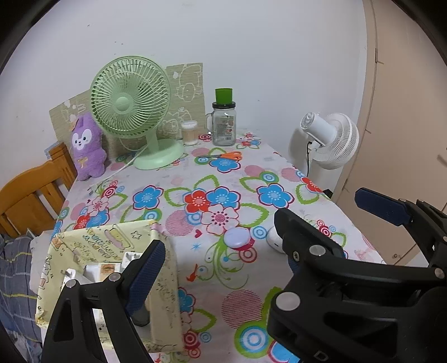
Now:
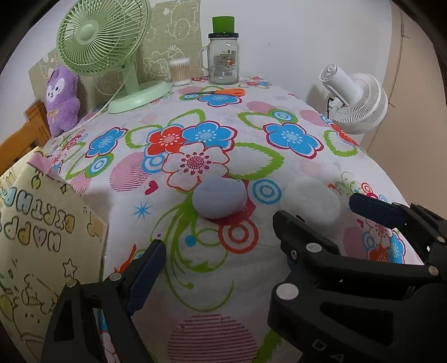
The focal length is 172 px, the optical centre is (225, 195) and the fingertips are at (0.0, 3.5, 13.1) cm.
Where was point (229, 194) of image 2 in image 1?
[241, 236]
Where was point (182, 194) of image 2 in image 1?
[217, 237]
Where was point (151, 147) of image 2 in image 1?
[188, 206]
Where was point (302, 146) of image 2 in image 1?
[280, 202]
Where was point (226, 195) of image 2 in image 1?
[240, 236]
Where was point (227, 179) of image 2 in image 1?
[239, 227]
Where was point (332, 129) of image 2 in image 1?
[303, 183]
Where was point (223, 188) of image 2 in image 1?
[237, 233]
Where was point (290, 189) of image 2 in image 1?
[271, 231]
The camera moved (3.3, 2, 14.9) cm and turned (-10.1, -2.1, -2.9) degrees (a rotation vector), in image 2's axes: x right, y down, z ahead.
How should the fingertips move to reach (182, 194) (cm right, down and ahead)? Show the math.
In image 1: (217, 237)
Lens distortion: small
Without the rotation = (217, 237) rotated by (10.1, 2.1, 2.9) degrees = (222, 206)
Shift in x = 222 - 182 = 40 px
Pixels from centre = 222 - 225 = -3 px
Depth = (focal length · move right - pixels from centre · move ahead) / shift = (172 · 3.3 - (-3) · 14.9) / 40 = (567.6 - (-44.7)) / 40 = 612.3 / 40 = 15.3 cm
Right of the camera = (x - centre x) · depth / focal length = (182 - 225) · 15.3 / 172 = -3.8 cm
Down from the camera = (y - centre y) · depth / focal length = (194 - 195) · 15.3 / 172 = -0.1 cm
Offset = (right, down, depth) - fingertips = (-3.8, -0.1, 15.3) - (0.0, 3.5, 13.1) = (-3.8, -3.6, 2.2) cm
Between the fingers? no
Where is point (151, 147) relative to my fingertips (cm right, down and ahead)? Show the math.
In image 1: (188, 206)
Lens distortion: too large to triangulate
Depth ≈ 20.0 cm
Right of the camera ≈ -9.4 cm
Down from the camera ≈ -6.2 cm
Offset = (right, down, depth) - fingertips = (-9.4, -6.2, 20.0) - (0.0, 3.5, 13.1) = (-9.4, -9.7, 6.9) cm
Between the fingers? no
